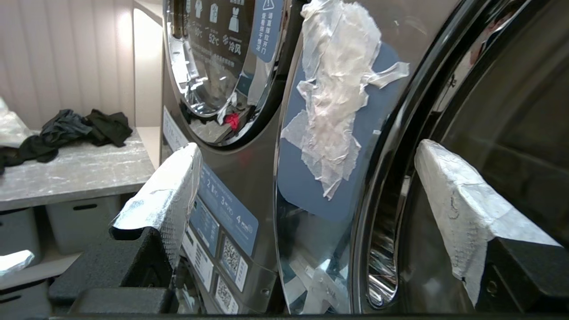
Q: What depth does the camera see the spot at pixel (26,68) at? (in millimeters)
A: 1106mm.
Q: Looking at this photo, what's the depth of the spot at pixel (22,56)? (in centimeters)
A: 108.4cm.
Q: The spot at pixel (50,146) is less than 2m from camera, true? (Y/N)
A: Y.
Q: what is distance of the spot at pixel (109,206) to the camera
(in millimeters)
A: 1162mm.
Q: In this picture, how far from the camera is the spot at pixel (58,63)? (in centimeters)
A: 114.9cm.
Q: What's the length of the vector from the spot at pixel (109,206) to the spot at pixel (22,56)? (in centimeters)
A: 64.4cm.
